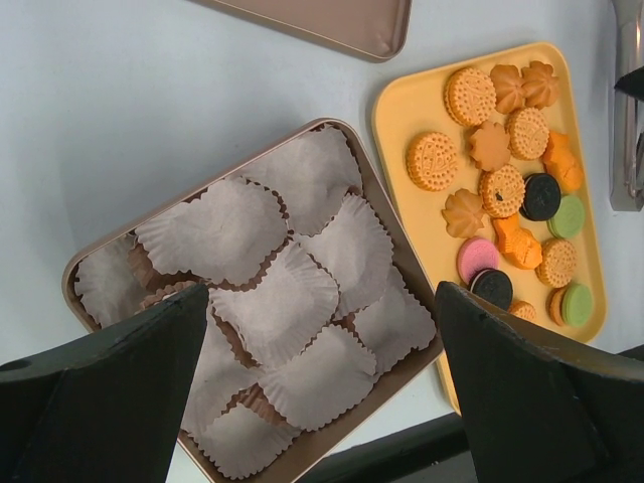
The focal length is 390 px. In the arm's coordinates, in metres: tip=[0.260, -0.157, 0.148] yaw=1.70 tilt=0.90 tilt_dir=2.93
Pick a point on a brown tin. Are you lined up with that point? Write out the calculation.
Brown tin: pixel (309, 448)
Spot straight below the gripper: (252, 262)
Error right in the image ≈ 0.032 m
Error up in the image ≈ -0.125 m
Image right, in the arm's axes = (cos(yaw), sin(yaw)) = (cos(1.70), sin(1.70)) = (-0.129, 0.992)
Image up, in the arm's axes = (-sin(yaw), cos(yaw)) = (-0.992, -0.129)
Move = error right × image right + error up × image up = 0.032 × (-0.129, 0.992) + (-0.125) × (-0.992, -0.129) = (0.120, 0.048) m
Target = tip + move = (0.260, -0.157) + (0.120, 0.048) = (0.380, -0.109) m
Length of the move = √(0.120² + 0.048²) = 0.129 m
Lined up (within 0.02 m)? 0.129 ≥ 0.02, so no
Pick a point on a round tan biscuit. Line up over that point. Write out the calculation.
Round tan biscuit: pixel (528, 131)
Spot straight below the gripper: (252, 262)
Error right in the image ≈ 0.255 m
Error up in the image ≈ 0.108 m
Image right, in the arm's axes = (cos(yaw), sin(yaw)) = (cos(1.70), sin(1.70)) = (-0.129, 0.992)
Image up, in the arm's axes = (-sin(yaw), cos(yaw)) = (-0.992, -0.129)
Move = error right × image right + error up × image up = 0.255 × (-0.129, 0.992) + 0.108 × (-0.992, -0.129) = (-0.140, 0.239) m
Target = tip + move = (0.260, -0.157) + (-0.140, 0.239) = (0.120, 0.082) m
Length of the move = √((-0.140)² + 0.239²) = 0.277 m
Lined up before the move (within 0.02 m)? 0.277 ≥ 0.02, so no
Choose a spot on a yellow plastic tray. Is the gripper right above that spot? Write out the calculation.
Yellow plastic tray: pixel (410, 108)
Spot straight below the gripper: (252, 262)
Error right in the image ≈ 0.132 m
Error up in the image ≈ 0.118 m
Image right, in the arm's axes = (cos(yaw), sin(yaw)) = (cos(1.70), sin(1.70)) = (-0.129, 0.992)
Image up, in the arm's axes = (-sin(yaw), cos(yaw)) = (-0.992, -0.129)
Move = error right × image right + error up × image up = 0.132 × (-0.129, 0.992) + 0.118 × (-0.992, -0.129) = (-0.134, 0.116) m
Target = tip + move = (0.260, -0.157) + (-0.134, 0.116) = (0.126, -0.041) m
Length of the move = √((-0.134)² + 0.116²) = 0.177 m
Lined up (within 0.02 m)? 0.177 ≥ 0.02, so no
